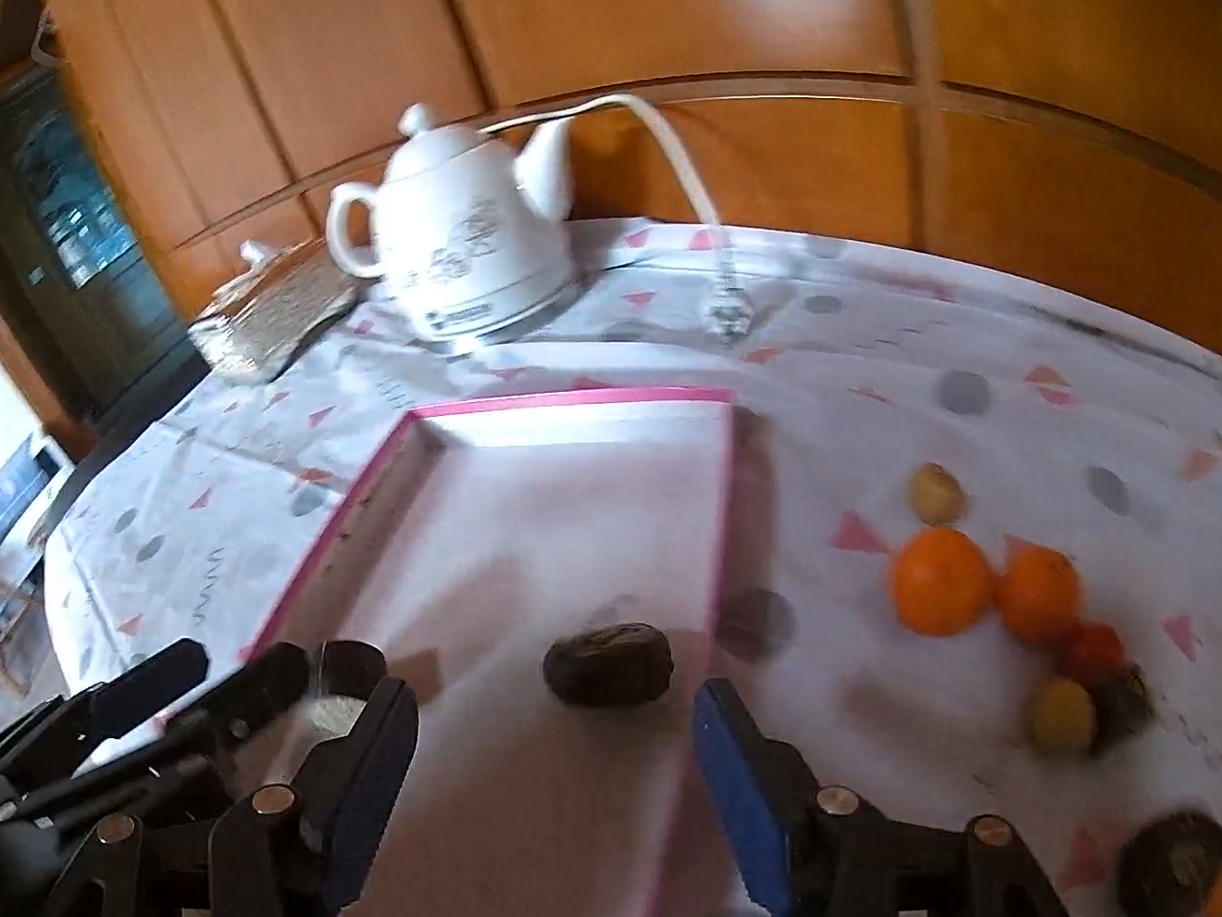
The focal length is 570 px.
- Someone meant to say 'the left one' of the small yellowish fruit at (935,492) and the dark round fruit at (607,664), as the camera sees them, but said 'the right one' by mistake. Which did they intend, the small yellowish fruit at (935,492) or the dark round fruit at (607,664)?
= the dark round fruit
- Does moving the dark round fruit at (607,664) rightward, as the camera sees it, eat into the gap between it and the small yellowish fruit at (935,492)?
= yes
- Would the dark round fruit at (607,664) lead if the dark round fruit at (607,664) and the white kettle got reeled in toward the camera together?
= yes
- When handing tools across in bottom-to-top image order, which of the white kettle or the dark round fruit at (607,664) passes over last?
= the white kettle
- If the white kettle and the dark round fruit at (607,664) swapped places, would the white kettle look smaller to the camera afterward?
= no
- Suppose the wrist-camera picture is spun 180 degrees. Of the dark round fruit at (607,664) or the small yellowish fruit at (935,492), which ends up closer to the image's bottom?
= the small yellowish fruit
